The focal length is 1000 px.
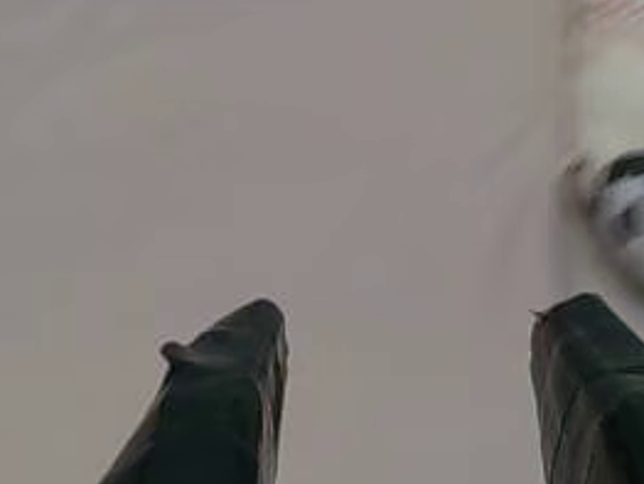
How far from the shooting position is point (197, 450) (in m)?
0.074

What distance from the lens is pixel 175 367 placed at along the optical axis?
0.087 metres

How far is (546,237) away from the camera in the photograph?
1.874ft

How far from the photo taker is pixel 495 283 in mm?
546

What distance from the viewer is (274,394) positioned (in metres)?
0.090

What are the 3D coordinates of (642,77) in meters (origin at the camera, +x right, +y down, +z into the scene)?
(0.192, -0.098, 0.595)

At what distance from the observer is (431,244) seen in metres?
0.570

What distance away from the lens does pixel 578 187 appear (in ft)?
1.850

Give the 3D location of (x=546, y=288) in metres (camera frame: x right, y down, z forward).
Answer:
(0.122, 0.025, 0.543)

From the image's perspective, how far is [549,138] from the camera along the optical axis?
637mm

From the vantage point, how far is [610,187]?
1.700 ft
